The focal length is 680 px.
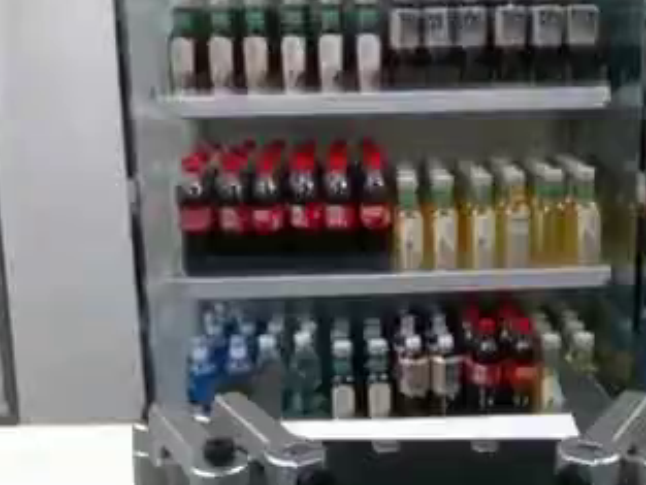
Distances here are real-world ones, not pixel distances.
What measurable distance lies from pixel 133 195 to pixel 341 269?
419mm

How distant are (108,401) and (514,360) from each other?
1.279 m

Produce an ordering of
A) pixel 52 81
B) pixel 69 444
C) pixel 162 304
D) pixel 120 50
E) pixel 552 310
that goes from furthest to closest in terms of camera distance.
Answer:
pixel 52 81, pixel 552 310, pixel 162 304, pixel 120 50, pixel 69 444

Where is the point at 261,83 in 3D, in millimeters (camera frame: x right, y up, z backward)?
(-120, 315, -1349)

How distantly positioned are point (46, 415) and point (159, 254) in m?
1.047

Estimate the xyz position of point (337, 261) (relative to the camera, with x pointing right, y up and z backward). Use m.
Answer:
(0.032, -0.036, -1.387)

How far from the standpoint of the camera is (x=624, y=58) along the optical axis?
4.037 ft

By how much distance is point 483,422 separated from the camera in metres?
0.625

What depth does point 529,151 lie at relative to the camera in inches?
64.95

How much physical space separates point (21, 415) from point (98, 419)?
224 mm

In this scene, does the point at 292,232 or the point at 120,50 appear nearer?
the point at 120,50

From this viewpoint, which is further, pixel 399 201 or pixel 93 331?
pixel 93 331

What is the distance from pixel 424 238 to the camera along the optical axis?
4.471 feet

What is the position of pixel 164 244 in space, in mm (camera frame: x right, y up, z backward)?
(-308, -2, -1372)

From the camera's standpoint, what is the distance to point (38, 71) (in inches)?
76.09

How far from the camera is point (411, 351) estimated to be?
4.569ft

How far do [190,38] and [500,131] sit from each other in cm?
76.6

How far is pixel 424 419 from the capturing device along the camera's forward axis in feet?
2.083

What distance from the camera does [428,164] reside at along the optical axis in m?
1.458

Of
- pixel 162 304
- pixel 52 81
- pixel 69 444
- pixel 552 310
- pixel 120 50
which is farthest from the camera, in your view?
pixel 52 81

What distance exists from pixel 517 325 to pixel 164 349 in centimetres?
71.6

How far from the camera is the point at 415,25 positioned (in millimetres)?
1317

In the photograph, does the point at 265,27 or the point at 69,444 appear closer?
the point at 69,444
